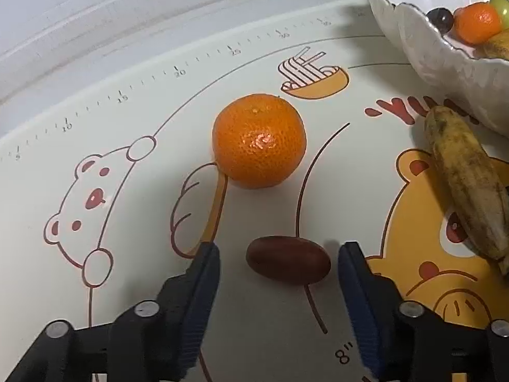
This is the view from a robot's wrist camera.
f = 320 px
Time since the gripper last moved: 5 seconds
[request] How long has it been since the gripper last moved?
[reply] It has been 5 seconds since the gripper last moved.
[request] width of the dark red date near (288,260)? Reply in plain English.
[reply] The width of the dark red date near (288,260) is 2.0 cm.
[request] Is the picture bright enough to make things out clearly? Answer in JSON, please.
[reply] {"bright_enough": true, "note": "the scene is evenly lit and the main objects are easy to make out"}
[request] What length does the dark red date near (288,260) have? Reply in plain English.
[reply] Lengthwise, the dark red date near (288,260) comes in at around 3.4 cm.
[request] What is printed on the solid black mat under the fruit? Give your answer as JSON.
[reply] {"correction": "the mat is not solid black; it is mostly white", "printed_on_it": "cartoon animals, a ruler scale and other line drawings"}
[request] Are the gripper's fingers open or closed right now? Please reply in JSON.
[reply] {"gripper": "open"}
